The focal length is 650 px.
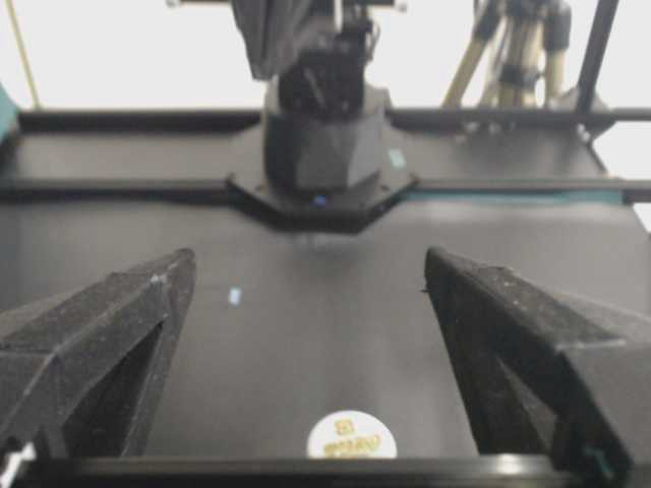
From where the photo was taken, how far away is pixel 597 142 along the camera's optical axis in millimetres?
719

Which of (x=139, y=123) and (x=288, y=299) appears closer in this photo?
(x=288, y=299)

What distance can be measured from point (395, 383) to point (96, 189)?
0.361 m

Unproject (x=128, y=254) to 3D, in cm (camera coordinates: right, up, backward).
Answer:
(-15.8, -1.3, -55.2)

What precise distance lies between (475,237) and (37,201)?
0.419m

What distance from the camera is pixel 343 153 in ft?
1.880

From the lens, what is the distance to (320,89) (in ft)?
1.810

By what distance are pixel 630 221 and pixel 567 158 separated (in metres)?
0.117

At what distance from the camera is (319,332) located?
18.68 inches

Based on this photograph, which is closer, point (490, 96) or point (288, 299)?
point (288, 299)

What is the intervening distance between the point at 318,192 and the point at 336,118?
73 mm

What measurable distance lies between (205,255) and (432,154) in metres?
0.285

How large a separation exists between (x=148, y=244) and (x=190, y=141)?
0.181m

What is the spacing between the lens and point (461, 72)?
83.8 centimetres

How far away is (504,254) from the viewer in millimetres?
552

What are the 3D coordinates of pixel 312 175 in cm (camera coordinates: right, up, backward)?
(-0.1, 5.8, -58.6)

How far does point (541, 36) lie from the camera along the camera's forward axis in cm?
79.6

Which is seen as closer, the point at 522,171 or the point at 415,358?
the point at 415,358

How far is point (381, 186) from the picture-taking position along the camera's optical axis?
0.608m

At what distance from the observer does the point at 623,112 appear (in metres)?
0.750

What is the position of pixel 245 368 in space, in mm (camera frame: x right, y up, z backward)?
(-47, -89, -445)
